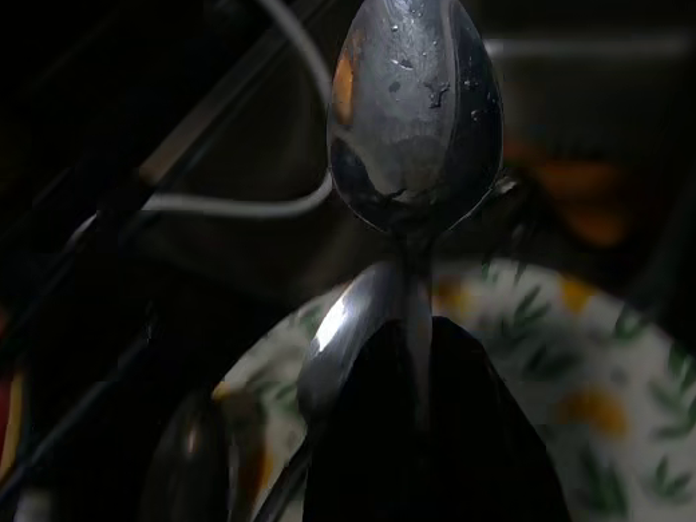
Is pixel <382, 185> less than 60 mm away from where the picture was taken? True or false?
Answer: False
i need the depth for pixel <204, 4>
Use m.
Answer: 0.52 m
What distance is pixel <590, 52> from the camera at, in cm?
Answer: 60 cm
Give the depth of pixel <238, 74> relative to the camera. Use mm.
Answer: 479 mm
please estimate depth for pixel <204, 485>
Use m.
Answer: 0.18 m
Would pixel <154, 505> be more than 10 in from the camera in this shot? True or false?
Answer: False
